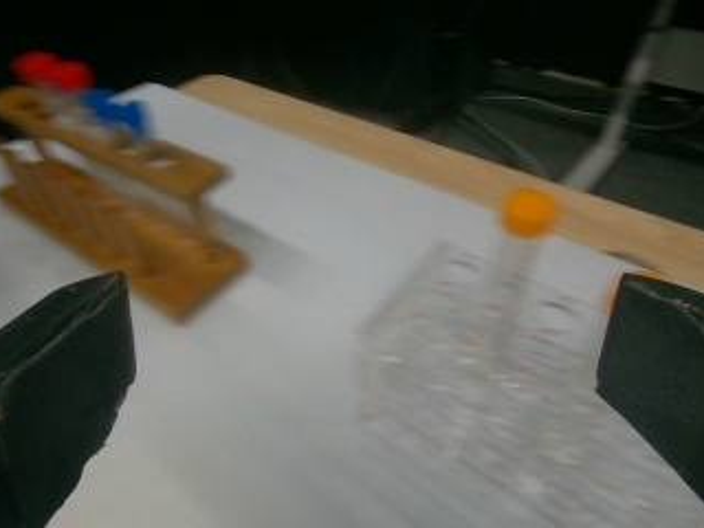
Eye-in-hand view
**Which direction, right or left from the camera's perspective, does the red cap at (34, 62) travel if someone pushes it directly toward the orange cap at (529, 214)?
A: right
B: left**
A

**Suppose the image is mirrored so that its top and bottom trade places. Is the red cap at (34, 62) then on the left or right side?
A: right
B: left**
B

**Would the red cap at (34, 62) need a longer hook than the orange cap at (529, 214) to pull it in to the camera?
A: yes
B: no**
A

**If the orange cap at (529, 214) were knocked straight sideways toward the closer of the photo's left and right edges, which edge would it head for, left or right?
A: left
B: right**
B

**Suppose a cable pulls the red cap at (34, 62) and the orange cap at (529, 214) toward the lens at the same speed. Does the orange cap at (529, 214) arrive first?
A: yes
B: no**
A

